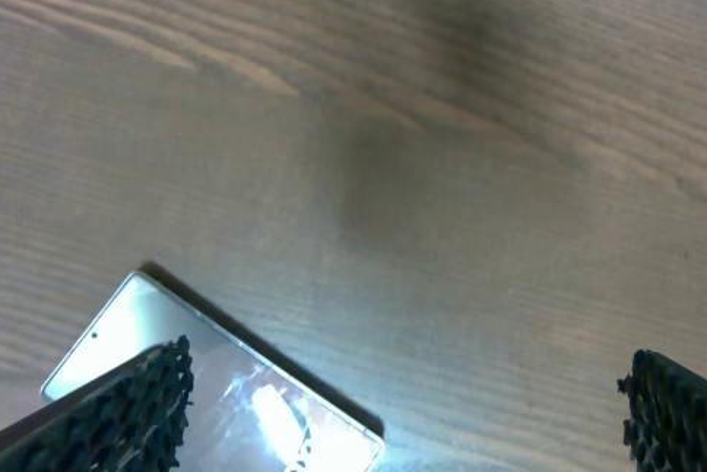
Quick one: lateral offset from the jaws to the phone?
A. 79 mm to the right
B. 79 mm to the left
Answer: B. 79 mm to the left
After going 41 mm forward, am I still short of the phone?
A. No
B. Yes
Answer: B. Yes
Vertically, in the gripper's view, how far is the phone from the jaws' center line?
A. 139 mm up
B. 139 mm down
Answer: B. 139 mm down
